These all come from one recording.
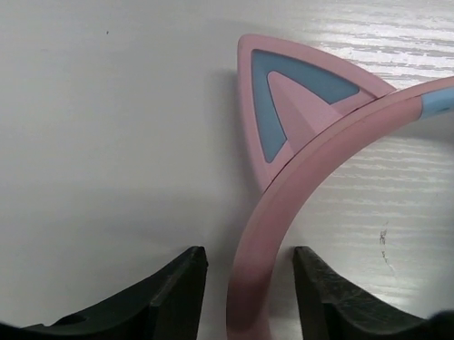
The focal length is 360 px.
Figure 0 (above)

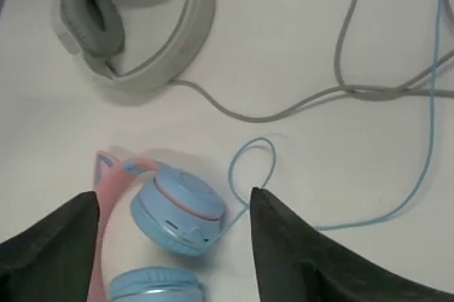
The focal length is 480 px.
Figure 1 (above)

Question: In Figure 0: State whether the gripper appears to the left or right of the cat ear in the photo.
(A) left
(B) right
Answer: A

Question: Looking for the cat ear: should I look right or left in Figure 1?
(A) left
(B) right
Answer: A

